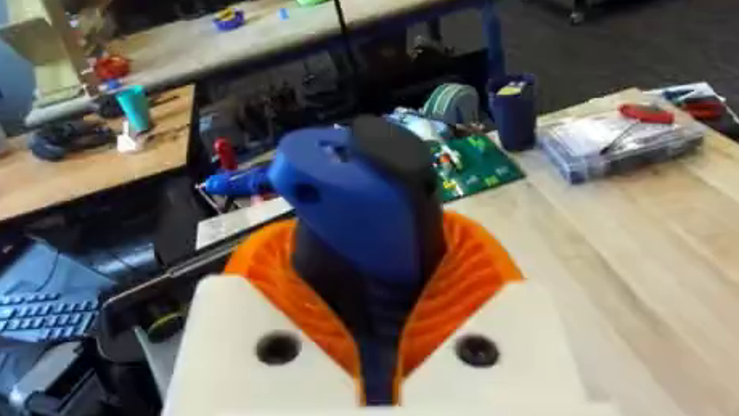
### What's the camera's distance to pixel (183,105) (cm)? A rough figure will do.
Around 181cm

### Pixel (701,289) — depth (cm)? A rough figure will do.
Around 65cm

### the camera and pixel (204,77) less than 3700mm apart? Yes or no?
Yes

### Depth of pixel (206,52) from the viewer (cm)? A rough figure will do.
Around 208cm

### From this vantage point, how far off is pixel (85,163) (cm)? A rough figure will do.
Around 161cm

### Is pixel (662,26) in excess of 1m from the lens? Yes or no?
Yes

